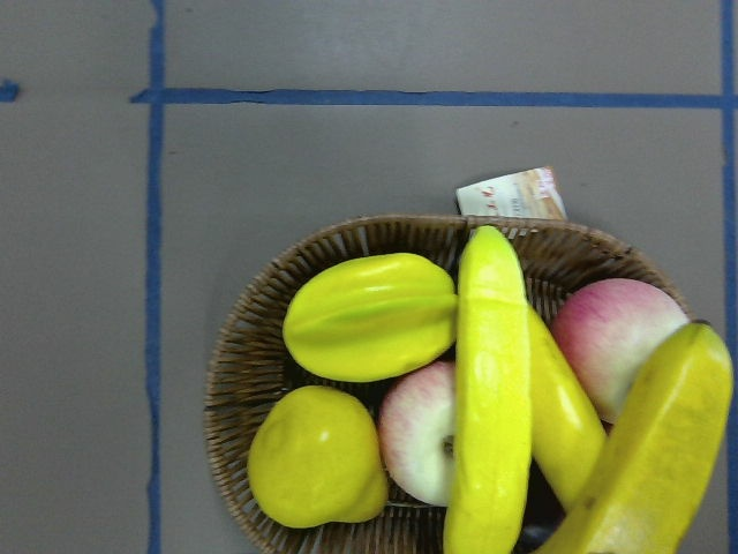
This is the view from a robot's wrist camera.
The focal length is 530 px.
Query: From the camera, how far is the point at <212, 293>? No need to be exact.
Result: roughly 35 cm
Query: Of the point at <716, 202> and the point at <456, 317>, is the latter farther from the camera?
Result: no
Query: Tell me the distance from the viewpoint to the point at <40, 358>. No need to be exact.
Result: roughly 35 cm
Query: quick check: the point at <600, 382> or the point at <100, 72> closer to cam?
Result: the point at <600, 382>
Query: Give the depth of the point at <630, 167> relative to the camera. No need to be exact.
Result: roughly 38 cm
